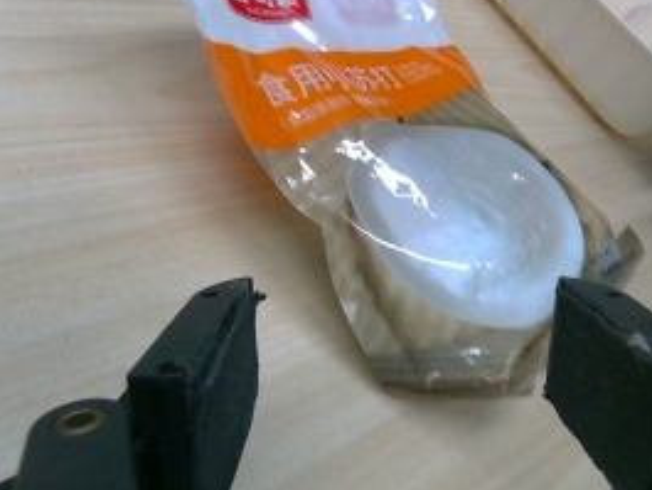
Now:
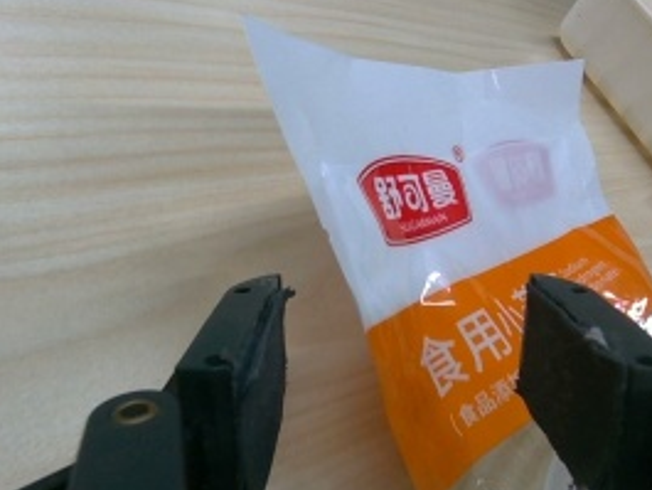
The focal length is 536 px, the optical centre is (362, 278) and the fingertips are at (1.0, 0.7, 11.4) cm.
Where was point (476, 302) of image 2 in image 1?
[306, 61]
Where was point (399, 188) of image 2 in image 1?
out of view
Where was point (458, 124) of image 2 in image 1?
out of view
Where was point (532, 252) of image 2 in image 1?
[371, 53]
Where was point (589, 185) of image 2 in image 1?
[431, 22]
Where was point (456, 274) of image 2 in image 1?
[294, 46]
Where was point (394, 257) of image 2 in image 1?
[241, 22]
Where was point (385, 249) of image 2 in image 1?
[231, 14]
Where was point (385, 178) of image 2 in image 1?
out of view
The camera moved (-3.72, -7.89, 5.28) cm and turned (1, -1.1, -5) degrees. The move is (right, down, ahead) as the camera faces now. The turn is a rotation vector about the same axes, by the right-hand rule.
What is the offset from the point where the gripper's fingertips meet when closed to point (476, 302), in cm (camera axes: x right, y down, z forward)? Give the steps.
Same point in image 1: (306, 61)
Lens distortion: small
With the camera's turn undone = (306, 61) rotated by (-1, 1.1, 5) degrees = (335, 69)
Parallax in y = 69 − 302 = -233 px
Pixels from centre = 69 − 278 = -209 px
Depth = (focal length × move down − pixels from centre × move ahead) ÷ parallax = (536 × (-7.89) − (-209) × 5.28) ÷ (-233) = (-4229.04 − (-1103.52)) ÷ (-233) = -3125.52 ÷ (-233) = 13.4 cm
Right of the camera = (x − centre x) × depth ÷ focal length = (476 − 362) × 13.4 ÷ 536 = 2.9 cm
Down from the camera = (y − centre y) × depth ÷ focal length = (302 − 278) × 13.4 ÷ 536 = 0.6 cm
Offset = (right, down, depth) − fingertips = (2.9, 0.6, 13.4) − (1.0, 0.7, 11.4) = (1.9, -0.1, 2.0) cm
Between the fingers? no
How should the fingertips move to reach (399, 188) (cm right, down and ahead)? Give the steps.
Same point in image 1: out of view, so can't triangulate
Depth ≈ 13.5 cm
Right of the camera = (x − centre x) × depth ÷ focal length = (399 − 362) × 13.5 ÷ 536 = 0.9 cm
Down from the camera = (y − centre y) × depth ÷ focal length = (188 − 278) × 13.5 ÷ 536 = -2.3 cm
Offset = (right, down, depth) − fingertips = (0.9, -2.3, 13.5) − (1.0, 0.7, 11.4) = (-0.1, -3.0, 2.1) cm
Between the fingers? no
